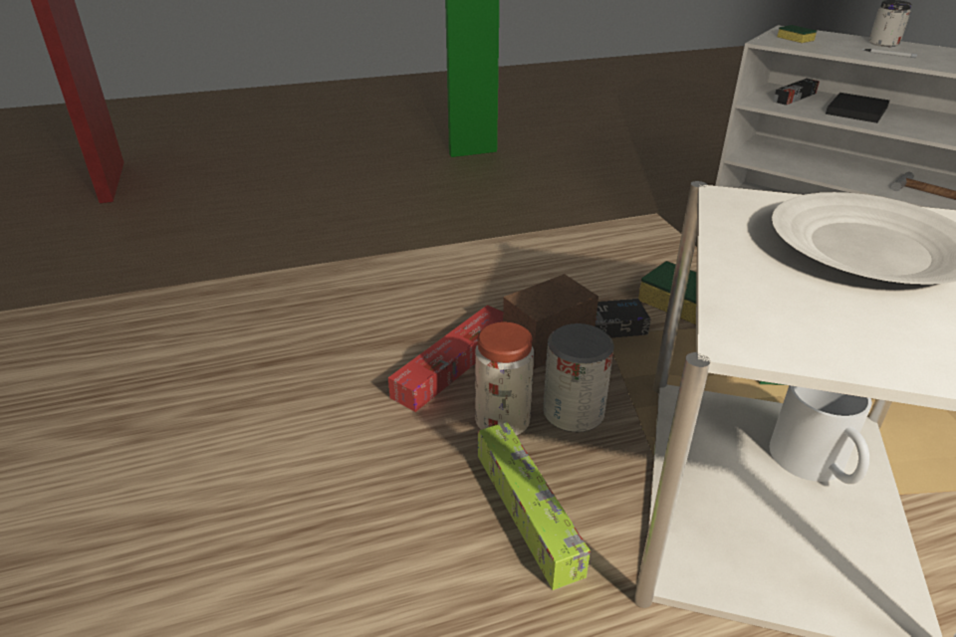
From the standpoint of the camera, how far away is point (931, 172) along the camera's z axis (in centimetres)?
213.0

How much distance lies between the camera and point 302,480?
0.751 metres

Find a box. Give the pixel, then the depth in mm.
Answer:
(550, 311), 883 mm

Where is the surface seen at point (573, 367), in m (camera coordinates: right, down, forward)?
(0.104, 0.054, 0.755)

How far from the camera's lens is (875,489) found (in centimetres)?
72.7

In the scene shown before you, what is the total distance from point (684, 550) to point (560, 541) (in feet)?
0.419

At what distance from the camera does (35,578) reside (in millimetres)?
651

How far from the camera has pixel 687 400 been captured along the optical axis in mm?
485

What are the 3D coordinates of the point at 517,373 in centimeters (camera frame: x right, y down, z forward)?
(4.3, 6.0, 74.7)

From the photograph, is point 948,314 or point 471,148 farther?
point 471,148

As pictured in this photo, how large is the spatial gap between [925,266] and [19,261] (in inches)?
122.81

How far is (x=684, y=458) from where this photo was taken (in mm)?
517

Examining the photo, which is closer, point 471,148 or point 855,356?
point 855,356

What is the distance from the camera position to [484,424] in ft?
2.614

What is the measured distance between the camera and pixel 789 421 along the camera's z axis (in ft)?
2.382

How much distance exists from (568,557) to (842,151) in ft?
7.004

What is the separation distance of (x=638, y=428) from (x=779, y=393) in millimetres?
198

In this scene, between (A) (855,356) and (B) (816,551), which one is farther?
(B) (816,551)
